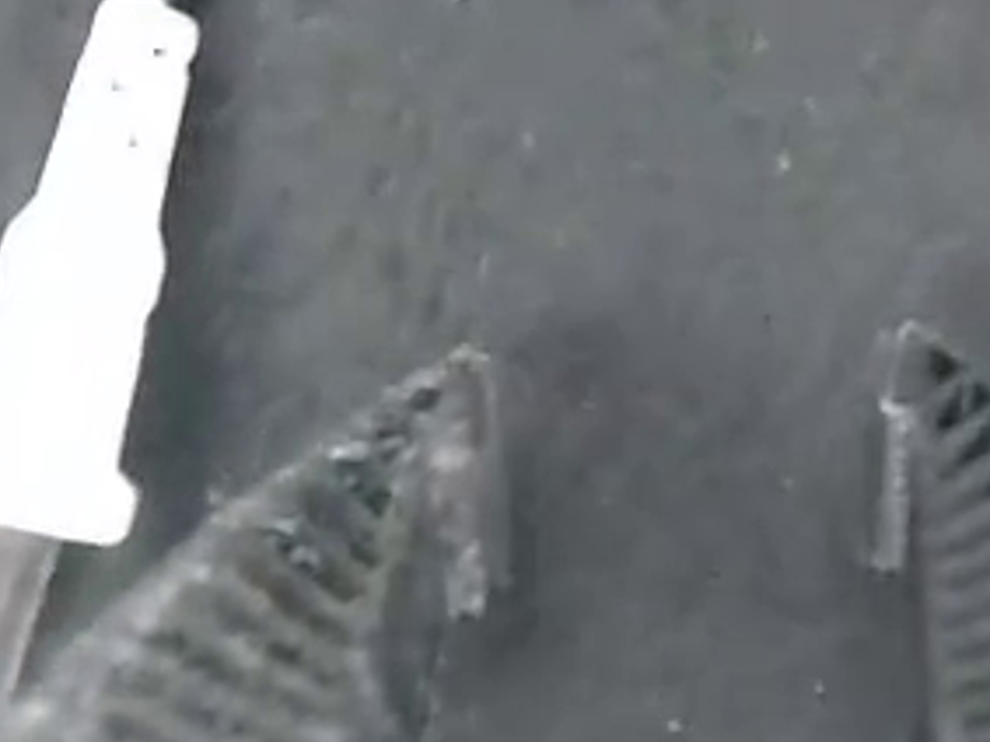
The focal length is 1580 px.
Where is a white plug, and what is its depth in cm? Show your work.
Position in the image: (22, 442)
Opposite edges: (11, 526), (71, 82)
Apparent span = sqrt((71 - 11)^2 + (526 - 82)^2) = 448 px
Physical span: about 3.3 cm
Depth = focal length * physical span / apparent span = 1580 * 3.3 / 448 = 11.6 cm
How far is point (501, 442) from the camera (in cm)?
12.8
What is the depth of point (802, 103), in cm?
13.6
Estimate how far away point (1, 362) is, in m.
0.114
